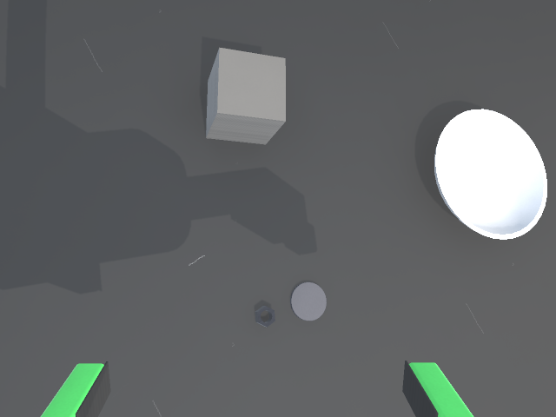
Question: camera to the bowl seen at (490,174) distance pls
Roughly is fine.
Answer: Estimated at 30 cm.

Question: Work out how far the block seen at (246,96) is from the camera's viewpoint. Roughly is fine.
Answer: It's roughly 22 cm from the lens.

Question: Tell me if point (499,339) is farther away than point (129,94). Answer yes or no.
Answer: yes

Question: Estimate the distance that separates the coin seen at (307,301) and point (499,339). Roughly is fine.
Answer: Best guess: 13 cm.

Question: Please compute the straight-line distance between the bowl seen at (490,174) and point (424,318). Roughly is fine.
Answer: I get 11 cm.

Question: From the camera's viewpoint, is point (343,59) closer in than point (204,373)? Answer yes or no.
Answer: no

Question: How far does the camera sit from the coin seen at (307,301)? Roughly is fine.
Answer: 24 cm, roughly.

